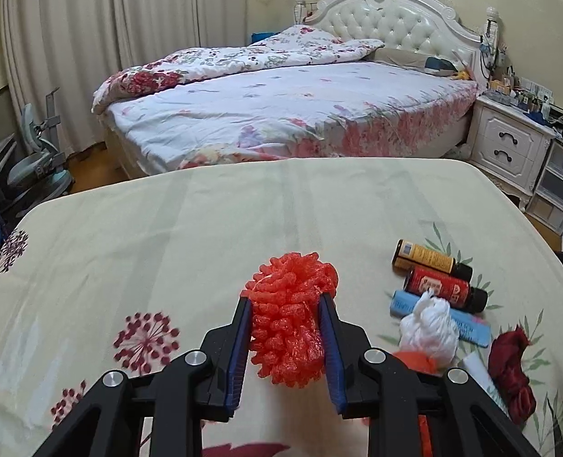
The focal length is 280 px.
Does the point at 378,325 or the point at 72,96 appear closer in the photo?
the point at 378,325

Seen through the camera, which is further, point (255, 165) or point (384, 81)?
point (384, 81)

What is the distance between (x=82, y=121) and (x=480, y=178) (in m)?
2.781

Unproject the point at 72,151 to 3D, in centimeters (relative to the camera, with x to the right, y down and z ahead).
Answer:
(-195.1, -72.9, 199.1)

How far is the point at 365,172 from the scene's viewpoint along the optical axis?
342 mm

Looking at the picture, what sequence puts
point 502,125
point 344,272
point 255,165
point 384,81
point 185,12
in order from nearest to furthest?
point 344,272, point 255,165, point 384,81, point 502,125, point 185,12

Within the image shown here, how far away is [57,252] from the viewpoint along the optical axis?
256mm

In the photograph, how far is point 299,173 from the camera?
1.122 feet

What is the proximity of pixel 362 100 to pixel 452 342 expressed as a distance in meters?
0.724

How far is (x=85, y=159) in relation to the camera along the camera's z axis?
2097mm

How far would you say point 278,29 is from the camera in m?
2.510

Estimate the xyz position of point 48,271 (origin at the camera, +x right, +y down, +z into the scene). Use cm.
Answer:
(-26.5, 4.7, 23.2)

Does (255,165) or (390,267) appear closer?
(390,267)

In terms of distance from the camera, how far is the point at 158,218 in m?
0.290

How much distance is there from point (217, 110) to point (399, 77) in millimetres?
981

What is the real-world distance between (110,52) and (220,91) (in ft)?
6.398

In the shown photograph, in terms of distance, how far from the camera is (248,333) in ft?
0.323

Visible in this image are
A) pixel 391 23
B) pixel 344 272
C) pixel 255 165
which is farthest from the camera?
pixel 391 23

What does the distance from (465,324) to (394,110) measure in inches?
28.49

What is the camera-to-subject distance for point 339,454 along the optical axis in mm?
117

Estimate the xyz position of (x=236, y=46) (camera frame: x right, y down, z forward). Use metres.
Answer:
(-0.493, -1.976, 2.533)

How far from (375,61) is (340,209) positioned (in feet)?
5.831

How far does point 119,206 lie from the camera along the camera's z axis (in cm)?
31.4
